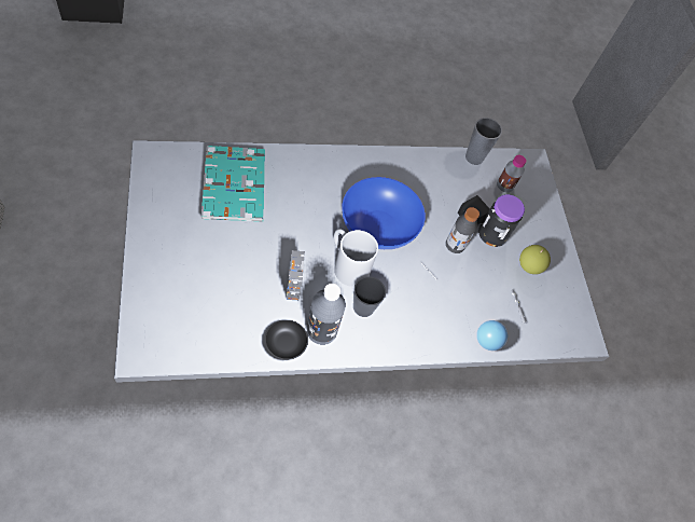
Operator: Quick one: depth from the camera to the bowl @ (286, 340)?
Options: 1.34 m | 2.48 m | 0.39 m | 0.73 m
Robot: 1.34 m
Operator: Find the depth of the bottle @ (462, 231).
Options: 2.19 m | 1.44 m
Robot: 1.44 m
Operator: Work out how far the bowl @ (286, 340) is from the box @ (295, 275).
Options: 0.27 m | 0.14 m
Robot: 0.14 m
